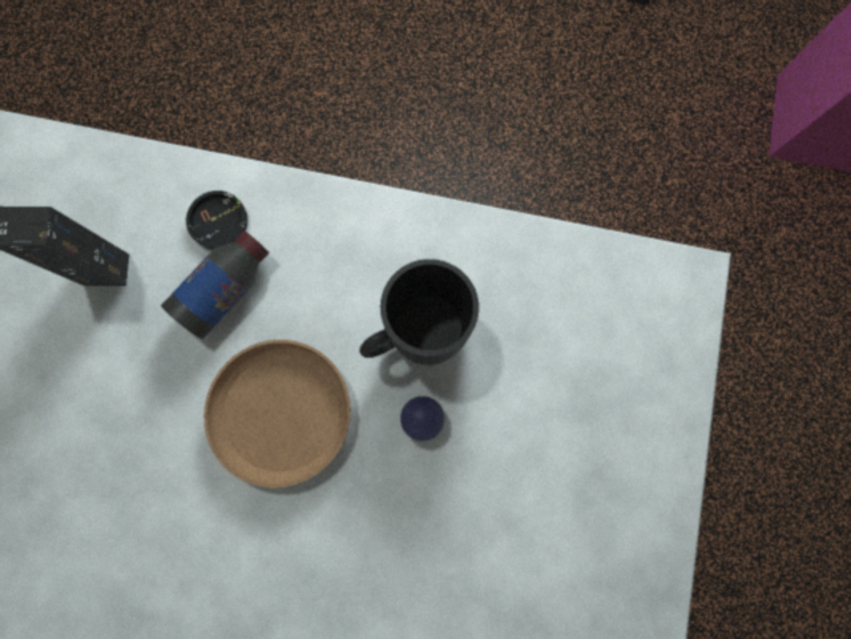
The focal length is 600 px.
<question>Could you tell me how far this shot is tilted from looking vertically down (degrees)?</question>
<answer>11</answer>
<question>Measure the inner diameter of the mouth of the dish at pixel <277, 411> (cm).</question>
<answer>12.3</answer>
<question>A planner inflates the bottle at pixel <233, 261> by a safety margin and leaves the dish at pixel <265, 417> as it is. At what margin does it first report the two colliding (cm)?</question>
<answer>3.2</answer>
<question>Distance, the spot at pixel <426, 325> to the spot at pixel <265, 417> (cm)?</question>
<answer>16.9</answer>
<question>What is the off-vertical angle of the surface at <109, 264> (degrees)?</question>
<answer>0</answer>
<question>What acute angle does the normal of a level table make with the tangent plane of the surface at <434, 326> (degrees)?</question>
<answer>90</answer>
